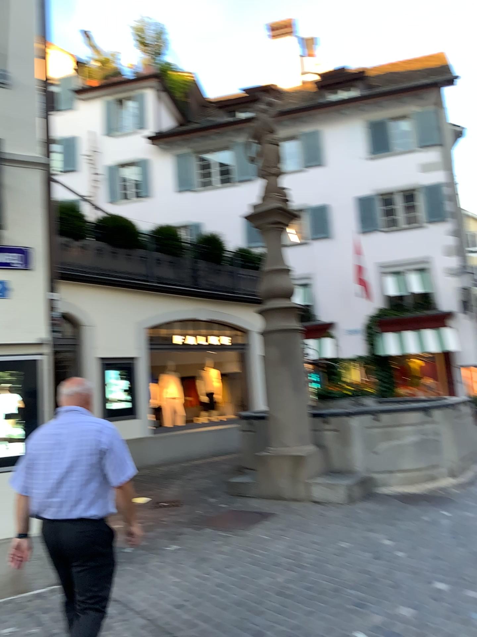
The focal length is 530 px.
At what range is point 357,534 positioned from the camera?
4.77 meters

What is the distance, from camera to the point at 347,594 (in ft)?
12.0

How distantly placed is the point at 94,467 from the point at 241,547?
2368mm

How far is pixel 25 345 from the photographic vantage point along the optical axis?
15.0 ft

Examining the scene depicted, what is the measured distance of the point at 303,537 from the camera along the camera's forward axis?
4805 millimetres

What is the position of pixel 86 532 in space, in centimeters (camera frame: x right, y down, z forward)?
(-77, 113, 269)

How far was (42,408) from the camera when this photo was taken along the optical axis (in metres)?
4.69

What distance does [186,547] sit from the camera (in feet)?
15.5

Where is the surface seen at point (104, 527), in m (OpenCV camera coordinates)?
(-0.70, 1.14, 2.79)

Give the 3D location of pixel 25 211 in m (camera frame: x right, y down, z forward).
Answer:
(-1.90, -0.90, 4.72)

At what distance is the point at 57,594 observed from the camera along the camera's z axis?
158 inches

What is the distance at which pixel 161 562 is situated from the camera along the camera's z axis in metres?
4.44

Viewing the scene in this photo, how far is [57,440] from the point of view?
2.74 meters

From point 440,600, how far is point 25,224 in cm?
440
